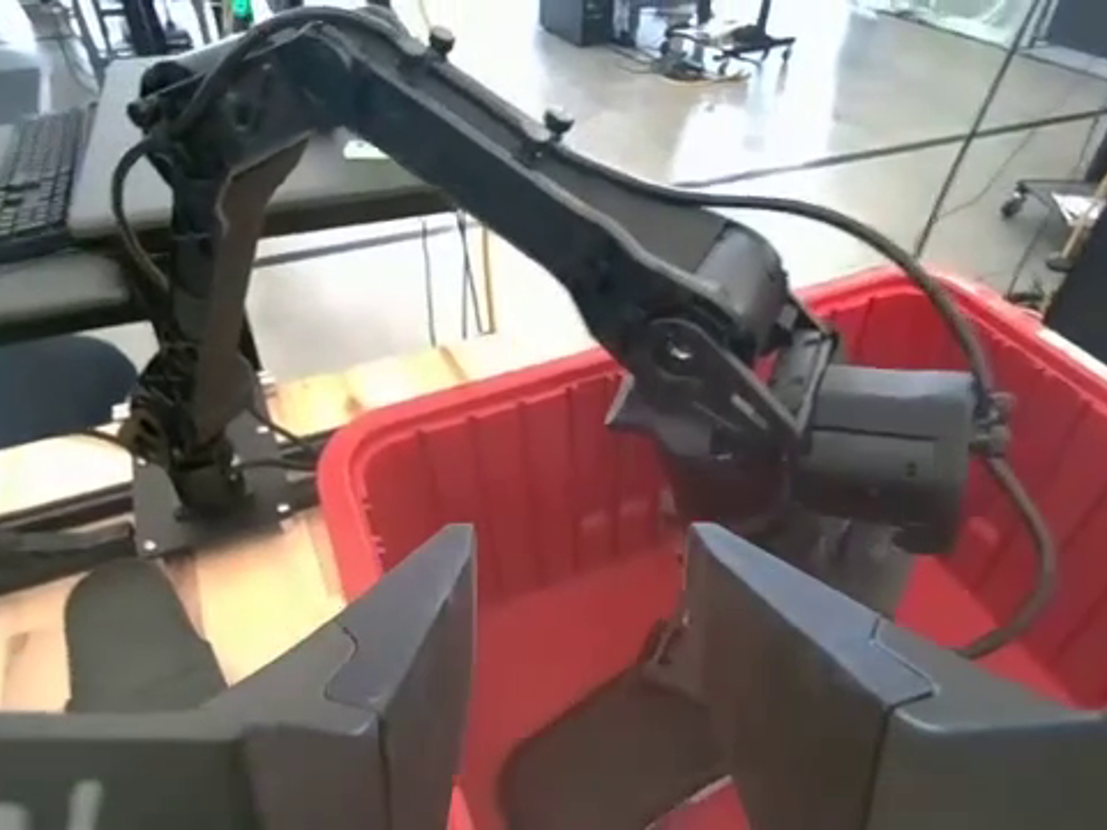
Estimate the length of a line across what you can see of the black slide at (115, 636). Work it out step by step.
True size ≈ 9.1 cm
Opposite edges: (68, 638), (199, 634)
Apparent size = √((199 - 68)² + (638 - 634)²) = 131 px
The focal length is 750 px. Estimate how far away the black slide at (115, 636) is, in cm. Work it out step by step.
Depth = focal length × true size / apparent size = 750 × 9.1 / 131 = 52.1 cm
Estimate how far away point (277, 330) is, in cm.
237.0
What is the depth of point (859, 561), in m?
0.359
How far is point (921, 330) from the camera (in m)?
0.512
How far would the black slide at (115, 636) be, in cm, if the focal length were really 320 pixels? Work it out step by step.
Depth = focal length × true size / apparent size = 320 × 9.1 / 131 = 22.2 cm
